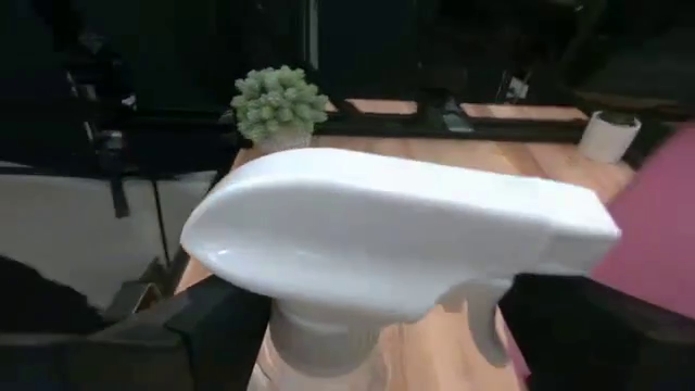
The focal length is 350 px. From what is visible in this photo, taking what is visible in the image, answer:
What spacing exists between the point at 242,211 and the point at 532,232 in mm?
59

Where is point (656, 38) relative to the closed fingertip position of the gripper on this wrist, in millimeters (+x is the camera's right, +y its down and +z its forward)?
(87, -69, 2)

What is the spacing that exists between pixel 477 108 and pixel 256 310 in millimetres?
823

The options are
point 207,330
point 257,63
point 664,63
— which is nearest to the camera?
point 207,330

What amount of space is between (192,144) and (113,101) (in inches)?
6.57

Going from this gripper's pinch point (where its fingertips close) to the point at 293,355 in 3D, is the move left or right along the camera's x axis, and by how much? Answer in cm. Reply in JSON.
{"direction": "left", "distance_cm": 2.6}

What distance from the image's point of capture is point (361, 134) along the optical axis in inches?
27.17

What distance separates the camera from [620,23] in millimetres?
117

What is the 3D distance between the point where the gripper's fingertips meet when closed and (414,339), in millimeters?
275

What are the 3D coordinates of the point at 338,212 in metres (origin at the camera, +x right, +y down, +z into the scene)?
(-0.002, 0.003, 0.070)

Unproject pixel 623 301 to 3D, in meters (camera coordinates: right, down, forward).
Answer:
(0.054, 0.020, 0.069)

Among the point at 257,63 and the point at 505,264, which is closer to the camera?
the point at 505,264

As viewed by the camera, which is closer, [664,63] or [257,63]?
[664,63]

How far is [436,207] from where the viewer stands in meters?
0.069

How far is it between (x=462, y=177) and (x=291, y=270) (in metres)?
0.041

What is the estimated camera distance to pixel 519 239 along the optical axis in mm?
72

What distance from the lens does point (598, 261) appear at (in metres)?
0.075

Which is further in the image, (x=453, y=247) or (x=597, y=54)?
(x=597, y=54)

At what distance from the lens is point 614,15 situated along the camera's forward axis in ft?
0.385

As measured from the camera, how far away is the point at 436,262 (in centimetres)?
7.4

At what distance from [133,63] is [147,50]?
1.66 inches

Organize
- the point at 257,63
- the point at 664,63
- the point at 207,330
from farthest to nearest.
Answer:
the point at 257,63, the point at 664,63, the point at 207,330

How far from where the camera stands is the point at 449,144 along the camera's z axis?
681 millimetres

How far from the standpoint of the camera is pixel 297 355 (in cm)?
9.4

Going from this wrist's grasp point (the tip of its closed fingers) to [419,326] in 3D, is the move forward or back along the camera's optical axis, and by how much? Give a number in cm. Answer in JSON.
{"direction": "forward", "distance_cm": 25.3}

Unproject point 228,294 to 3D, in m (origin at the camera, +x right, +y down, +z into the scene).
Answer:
(-0.025, 0.020, 0.073)
